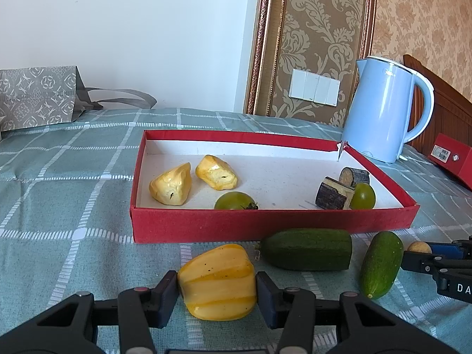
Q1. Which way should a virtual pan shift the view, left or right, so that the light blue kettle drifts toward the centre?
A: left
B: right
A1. B: right

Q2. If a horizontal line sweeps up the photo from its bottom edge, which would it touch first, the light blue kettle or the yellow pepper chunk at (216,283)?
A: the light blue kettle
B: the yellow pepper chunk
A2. B: the yellow pepper chunk

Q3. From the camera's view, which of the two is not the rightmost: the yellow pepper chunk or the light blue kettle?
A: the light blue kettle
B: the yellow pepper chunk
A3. B: the yellow pepper chunk

